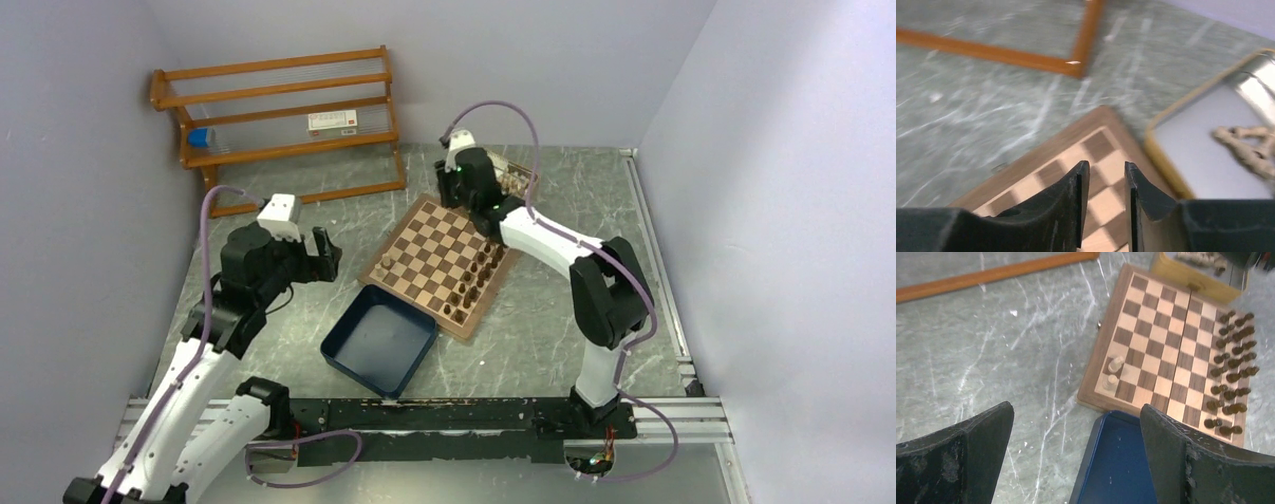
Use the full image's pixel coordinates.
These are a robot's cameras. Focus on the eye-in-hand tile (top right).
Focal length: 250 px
- tool tip to the metal tin @ [1207, 143]: 199 millimetres.
